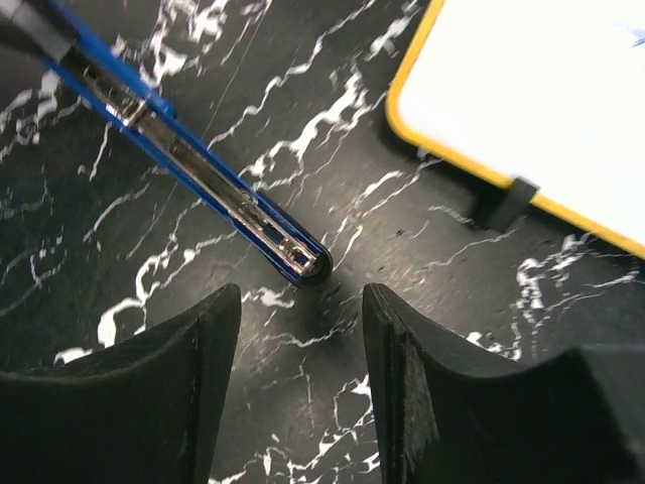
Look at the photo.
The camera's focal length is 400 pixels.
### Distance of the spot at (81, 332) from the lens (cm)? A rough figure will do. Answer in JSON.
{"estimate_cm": 25}

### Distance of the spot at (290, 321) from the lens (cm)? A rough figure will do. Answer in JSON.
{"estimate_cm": 24}

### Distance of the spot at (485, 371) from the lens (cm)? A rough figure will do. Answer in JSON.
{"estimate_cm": 6}

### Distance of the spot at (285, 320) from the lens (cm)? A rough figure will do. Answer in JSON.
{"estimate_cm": 25}

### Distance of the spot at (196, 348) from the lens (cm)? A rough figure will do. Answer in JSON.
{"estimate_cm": 10}

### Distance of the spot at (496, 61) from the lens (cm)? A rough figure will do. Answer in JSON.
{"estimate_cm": 19}

